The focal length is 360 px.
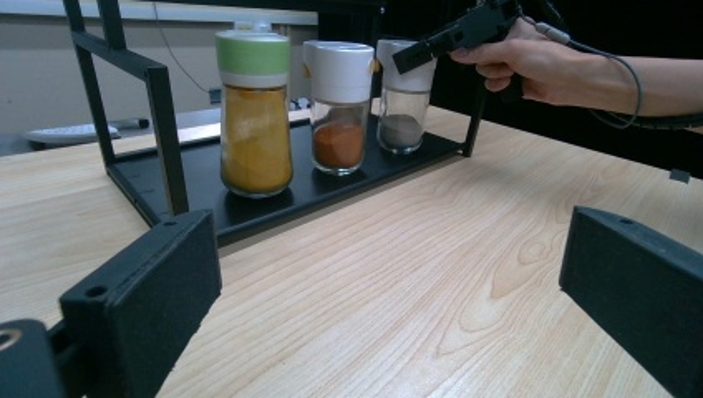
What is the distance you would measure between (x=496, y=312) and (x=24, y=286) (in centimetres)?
33.9

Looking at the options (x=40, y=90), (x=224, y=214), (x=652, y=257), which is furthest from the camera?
(x=40, y=90)

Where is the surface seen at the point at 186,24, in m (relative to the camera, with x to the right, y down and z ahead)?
(-0.655, -0.701, 1.432)

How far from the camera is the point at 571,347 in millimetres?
242

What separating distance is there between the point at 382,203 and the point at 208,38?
4.716 ft

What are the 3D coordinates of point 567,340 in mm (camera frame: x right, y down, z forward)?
(151, 99, 247)

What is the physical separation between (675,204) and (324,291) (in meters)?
0.471

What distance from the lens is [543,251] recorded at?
0.343m

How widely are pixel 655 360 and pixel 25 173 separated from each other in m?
0.546

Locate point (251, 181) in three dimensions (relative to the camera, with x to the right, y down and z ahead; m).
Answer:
(-0.098, -0.017, 0.357)

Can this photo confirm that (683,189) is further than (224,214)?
Yes

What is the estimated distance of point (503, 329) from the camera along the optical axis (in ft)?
0.831

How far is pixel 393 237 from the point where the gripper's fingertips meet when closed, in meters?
0.240

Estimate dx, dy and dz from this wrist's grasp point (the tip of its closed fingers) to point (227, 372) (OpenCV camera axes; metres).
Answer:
(-0.082, 0.096, 0.098)

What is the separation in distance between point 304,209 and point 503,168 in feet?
1.077

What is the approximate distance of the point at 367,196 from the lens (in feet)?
1.364

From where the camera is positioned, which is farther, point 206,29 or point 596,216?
point 206,29

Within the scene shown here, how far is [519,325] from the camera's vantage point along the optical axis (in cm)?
25.7

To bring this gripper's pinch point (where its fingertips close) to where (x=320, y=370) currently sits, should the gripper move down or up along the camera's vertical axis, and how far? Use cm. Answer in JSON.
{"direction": "down", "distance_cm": 9.7}

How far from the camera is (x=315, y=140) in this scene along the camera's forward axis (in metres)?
0.427

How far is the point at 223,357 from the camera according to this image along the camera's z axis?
0.219 metres

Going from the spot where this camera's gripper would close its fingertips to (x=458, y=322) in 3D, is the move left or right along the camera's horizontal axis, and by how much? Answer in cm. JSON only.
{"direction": "right", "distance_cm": 6.7}

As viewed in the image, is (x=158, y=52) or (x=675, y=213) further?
(x=158, y=52)

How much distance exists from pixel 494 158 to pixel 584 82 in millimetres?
188

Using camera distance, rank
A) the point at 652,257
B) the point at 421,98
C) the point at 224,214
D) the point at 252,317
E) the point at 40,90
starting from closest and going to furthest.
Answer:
the point at 652,257
the point at 252,317
the point at 224,214
the point at 421,98
the point at 40,90

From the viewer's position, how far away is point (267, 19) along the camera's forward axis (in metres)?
1.624

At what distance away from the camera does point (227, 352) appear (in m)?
0.222
